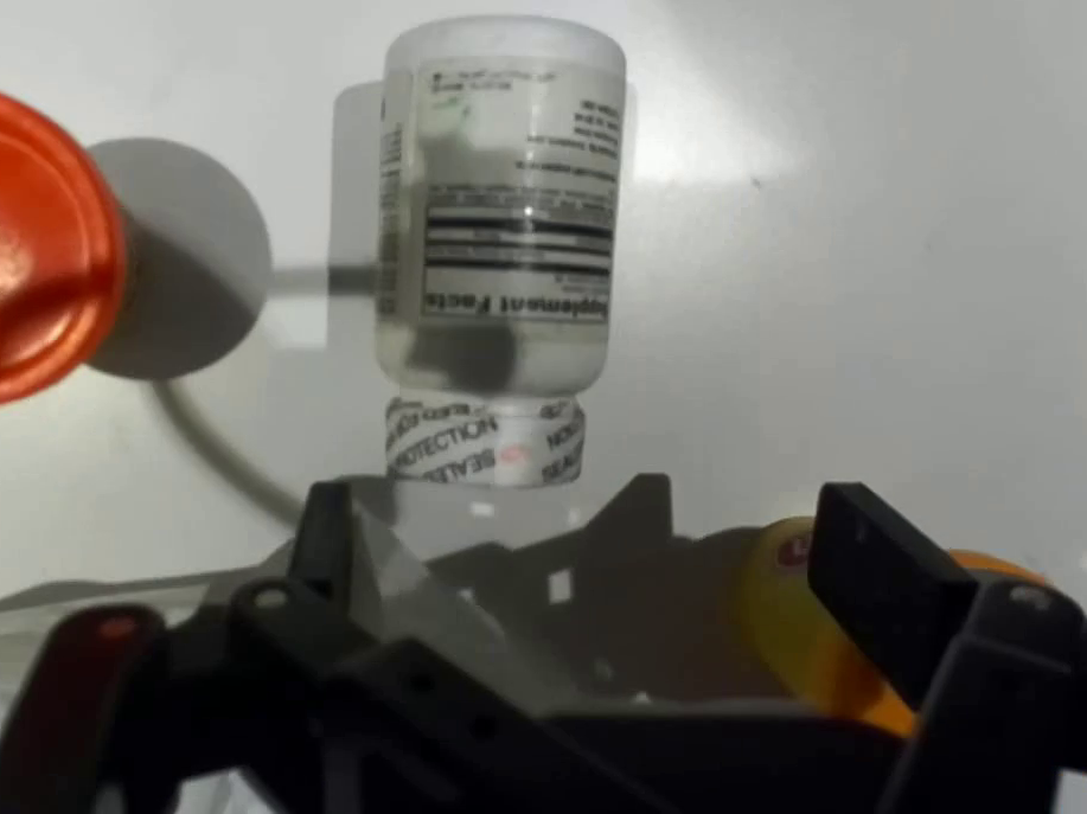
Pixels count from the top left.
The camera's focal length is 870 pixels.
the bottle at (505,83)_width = 1.8 inches
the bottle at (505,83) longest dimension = 3.4 inches
